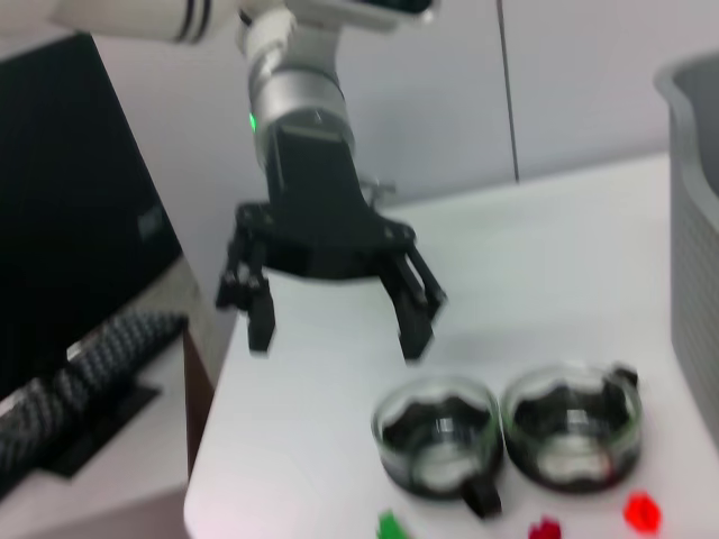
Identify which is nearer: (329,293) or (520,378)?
(520,378)

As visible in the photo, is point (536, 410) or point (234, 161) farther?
point (234, 161)

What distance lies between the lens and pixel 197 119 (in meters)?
0.74

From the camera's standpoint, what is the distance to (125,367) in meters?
0.90

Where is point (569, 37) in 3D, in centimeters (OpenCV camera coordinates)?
(19.8, -23.2, 67.2)

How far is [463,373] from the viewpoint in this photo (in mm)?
484

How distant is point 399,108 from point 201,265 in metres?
0.32

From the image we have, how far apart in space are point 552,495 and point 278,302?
0.32m

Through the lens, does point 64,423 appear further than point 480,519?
Yes

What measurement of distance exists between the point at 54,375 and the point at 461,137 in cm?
57.2

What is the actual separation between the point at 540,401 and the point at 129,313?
2.460ft

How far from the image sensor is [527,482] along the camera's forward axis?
15.55 inches

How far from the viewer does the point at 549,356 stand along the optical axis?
47.7 cm

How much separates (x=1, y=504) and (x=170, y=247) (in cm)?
37.7

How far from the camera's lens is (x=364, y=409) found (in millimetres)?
476

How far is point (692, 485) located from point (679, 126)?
0.19 meters

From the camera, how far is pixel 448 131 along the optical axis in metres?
0.73

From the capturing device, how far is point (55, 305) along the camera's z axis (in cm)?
81.3

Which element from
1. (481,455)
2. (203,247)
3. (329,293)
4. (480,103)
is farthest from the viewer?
(203,247)

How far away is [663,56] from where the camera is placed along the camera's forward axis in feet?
2.23

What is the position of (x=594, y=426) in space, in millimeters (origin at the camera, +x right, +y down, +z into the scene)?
(137, 91, 412)

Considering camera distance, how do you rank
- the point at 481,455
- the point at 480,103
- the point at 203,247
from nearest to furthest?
the point at 481,455
the point at 480,103
the point at 203,247

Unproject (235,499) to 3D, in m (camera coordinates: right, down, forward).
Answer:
(-0.083, 0.144, 0.437)
